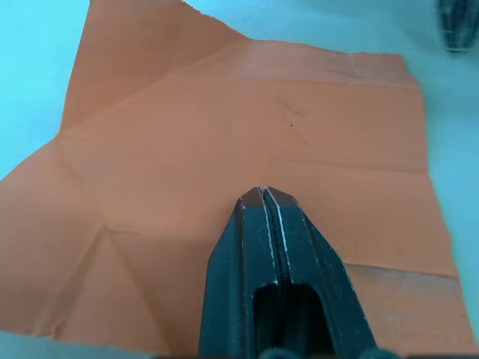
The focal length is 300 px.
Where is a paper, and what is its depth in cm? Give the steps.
Pixel: (88, 202)
Endpoints: (7, 177), (427, 177)
Span in pixels = 427 − 7 = 420 px
Real span ≈ 15.5 cm
Depth = focal length × real span / span in pixels = 300 × 15.5 / 420 = 11.1 cm
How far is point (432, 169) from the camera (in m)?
0.112
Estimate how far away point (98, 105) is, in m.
0.127
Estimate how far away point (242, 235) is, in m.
0.067
